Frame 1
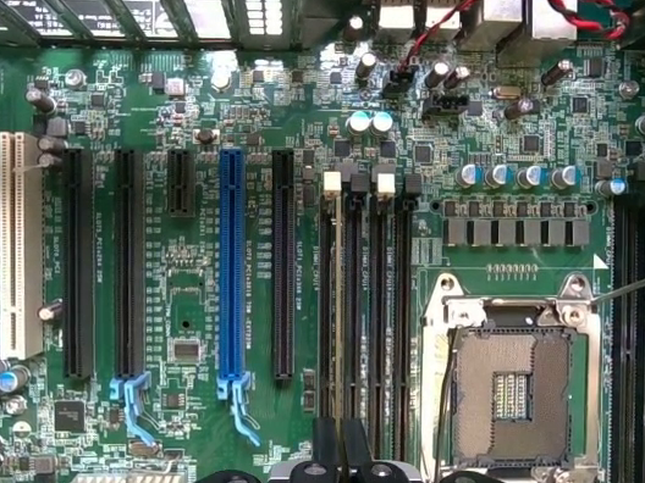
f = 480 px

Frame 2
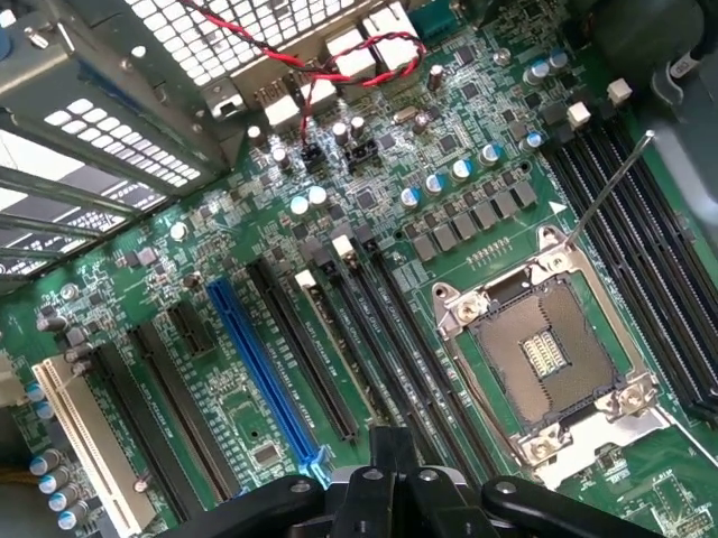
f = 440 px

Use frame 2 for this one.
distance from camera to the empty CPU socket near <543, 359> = 20.3 cm.
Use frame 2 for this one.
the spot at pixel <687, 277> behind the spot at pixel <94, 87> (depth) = 9.1 cm.
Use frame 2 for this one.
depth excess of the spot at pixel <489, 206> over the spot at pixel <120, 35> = 7.8 cm.
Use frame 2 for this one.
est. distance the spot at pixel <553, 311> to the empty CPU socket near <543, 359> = 2.3 cm.
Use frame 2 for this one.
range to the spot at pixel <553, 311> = 20.1 cm.
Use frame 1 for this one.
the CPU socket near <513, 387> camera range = 20.3 cm.
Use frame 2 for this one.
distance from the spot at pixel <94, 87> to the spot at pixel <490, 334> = 17.3 cm.
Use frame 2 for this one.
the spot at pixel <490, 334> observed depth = 20.1 cm.
